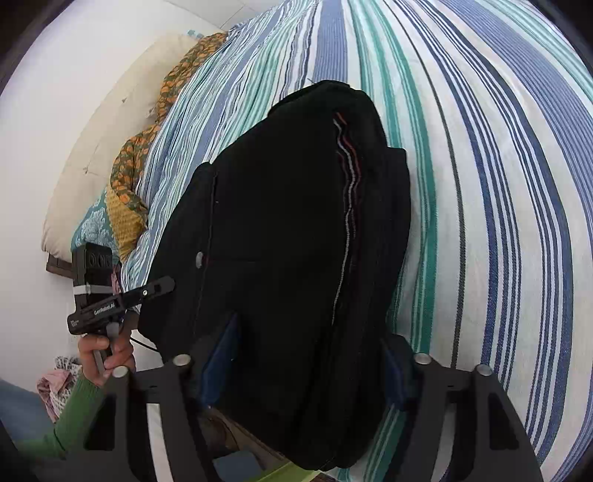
Give me the depth of the orange patterned cloth at (141, 148). Measure in m. No need to be exact. -> 0.66 m
What's the depth of the spot at (454, 297) in this frame, in m? No need to be exact. -> 0.09 m
Tell me the distance from the viewpoint to the spot at (487, 197). Measure in m. No need to be exact. -> 0.08 m
Let me know the depth of the spot at (176, 97). Measure in m. No need to be exact. -> 0.73 m
Distance of the spot at (418, 199) from the lens, in m? No need to be exact. -> 0.11 m
What's the camera depth reading for the spot at (236, 88), in m? No need to be exact. -> 0.38 m
What is the depth value of the spot at (397, 314), in m? No need to be exact. -> 0.10 m
